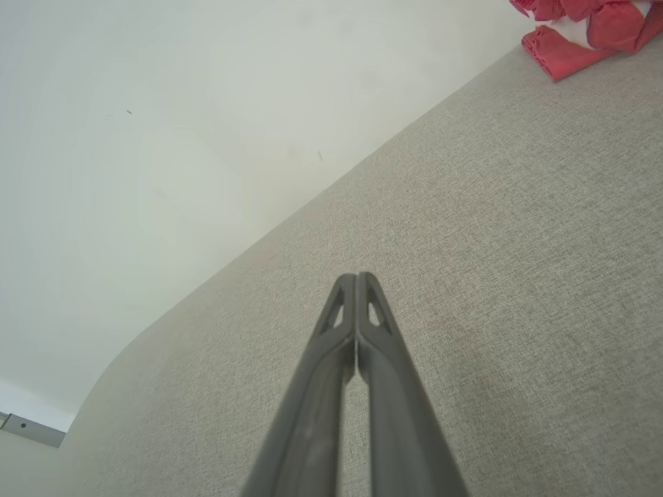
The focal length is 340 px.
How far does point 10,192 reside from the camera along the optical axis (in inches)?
26.74

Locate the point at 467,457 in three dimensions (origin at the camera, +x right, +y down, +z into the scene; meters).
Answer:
(0.055, 0.085, 0.127)

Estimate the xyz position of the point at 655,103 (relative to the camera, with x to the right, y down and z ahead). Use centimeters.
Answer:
(18.6, -8.5, 17.7)

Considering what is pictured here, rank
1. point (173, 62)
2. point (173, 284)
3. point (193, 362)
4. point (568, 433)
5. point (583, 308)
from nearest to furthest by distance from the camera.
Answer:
point (568, 433) < point (583, 308) < point (193, 362) < point (173, 62) < point (173, 284)

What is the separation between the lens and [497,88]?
1.044 feet

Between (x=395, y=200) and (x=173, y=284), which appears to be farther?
(x=173, y=284)

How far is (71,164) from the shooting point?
2.120ft

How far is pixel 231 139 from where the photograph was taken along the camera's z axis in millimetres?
612

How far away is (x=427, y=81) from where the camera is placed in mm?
547

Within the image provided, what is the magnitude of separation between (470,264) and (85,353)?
105.3cm

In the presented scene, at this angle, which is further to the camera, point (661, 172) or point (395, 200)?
point (395, 200)

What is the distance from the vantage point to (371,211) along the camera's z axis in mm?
309

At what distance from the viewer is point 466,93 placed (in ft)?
1.197

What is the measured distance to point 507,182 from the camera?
0.215m

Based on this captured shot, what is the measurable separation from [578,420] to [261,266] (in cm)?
32.6

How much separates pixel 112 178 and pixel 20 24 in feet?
0.792

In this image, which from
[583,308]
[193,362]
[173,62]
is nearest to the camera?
[583,308]

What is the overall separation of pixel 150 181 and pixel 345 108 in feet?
1.231

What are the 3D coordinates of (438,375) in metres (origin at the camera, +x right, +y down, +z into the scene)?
(0.052, 0.062, 0.157)

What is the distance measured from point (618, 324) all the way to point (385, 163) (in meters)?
0.286

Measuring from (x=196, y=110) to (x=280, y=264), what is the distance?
0.369m

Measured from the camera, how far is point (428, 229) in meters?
0.235
